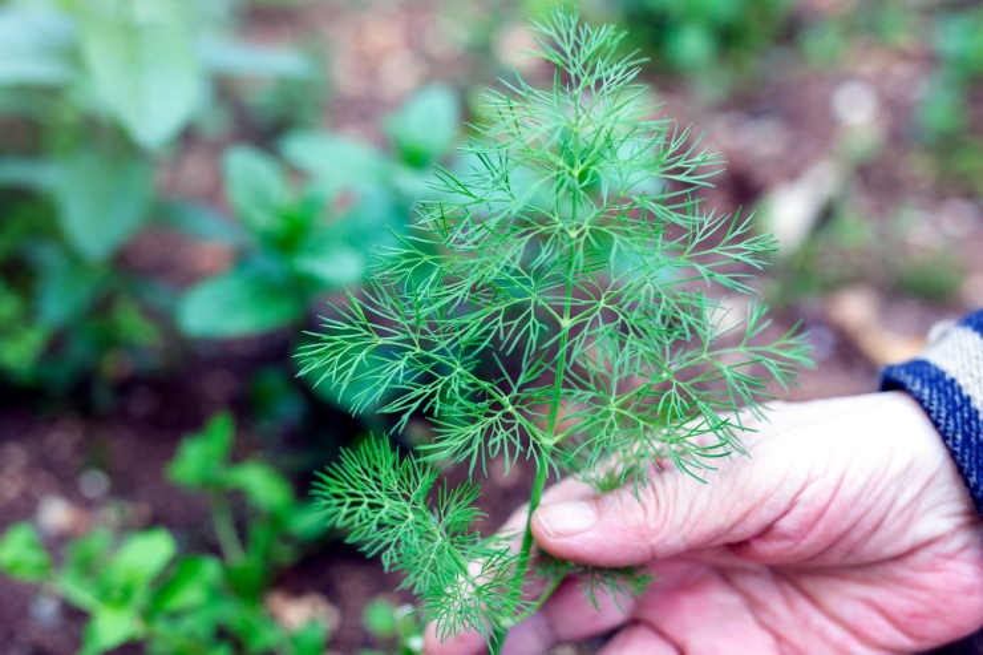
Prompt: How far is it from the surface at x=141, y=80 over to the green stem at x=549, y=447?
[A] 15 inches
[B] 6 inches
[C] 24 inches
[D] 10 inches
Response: D

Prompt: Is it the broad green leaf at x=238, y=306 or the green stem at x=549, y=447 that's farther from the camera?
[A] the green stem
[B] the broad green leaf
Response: B

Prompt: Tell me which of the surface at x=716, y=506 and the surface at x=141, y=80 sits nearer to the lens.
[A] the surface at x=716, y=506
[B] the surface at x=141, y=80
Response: A

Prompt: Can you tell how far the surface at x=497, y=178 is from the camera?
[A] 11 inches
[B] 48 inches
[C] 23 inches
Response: A

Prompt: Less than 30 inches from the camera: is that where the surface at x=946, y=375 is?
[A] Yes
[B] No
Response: A

